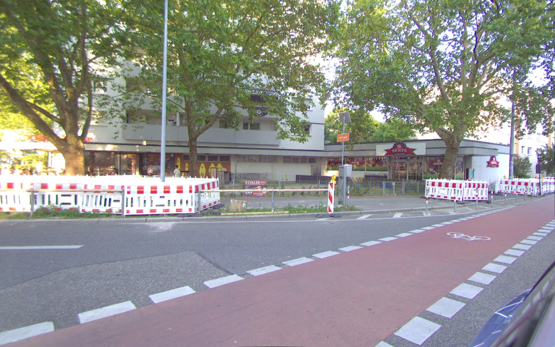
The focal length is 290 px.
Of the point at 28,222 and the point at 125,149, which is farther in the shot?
the point at 125,149

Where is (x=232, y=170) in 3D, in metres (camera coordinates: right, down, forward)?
(-4.21, 0.02, 29.42)

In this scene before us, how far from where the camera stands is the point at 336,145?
1258 inches

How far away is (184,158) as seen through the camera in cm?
2832

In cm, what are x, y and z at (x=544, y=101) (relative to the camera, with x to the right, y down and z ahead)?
(2051, -505, 2178)

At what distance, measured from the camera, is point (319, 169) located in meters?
31.5

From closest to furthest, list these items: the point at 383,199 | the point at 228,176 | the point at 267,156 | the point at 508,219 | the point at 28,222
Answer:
the point at 28,222
the point at 508,219
the point at 383,199
the point at 228,176
the point at 267,156

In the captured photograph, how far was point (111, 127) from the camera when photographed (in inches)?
1031

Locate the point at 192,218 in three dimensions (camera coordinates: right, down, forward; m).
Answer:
(-2.52, 1.43, 8.91)

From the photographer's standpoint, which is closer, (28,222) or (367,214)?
(28,222)

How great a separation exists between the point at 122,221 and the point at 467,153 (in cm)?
2780

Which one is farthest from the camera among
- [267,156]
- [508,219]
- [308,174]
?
[267,156]

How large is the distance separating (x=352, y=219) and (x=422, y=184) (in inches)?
554

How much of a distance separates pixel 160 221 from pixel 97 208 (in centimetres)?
231

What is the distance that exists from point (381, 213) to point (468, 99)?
10.3 meters

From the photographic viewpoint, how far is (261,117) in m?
30.8

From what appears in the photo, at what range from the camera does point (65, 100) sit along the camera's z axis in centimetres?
1582

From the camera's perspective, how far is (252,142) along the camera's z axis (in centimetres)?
2968

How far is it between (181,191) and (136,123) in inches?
797

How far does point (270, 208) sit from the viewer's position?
10.7 metres

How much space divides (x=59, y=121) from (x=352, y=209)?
15.7 m

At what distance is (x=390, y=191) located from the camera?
1909 cm
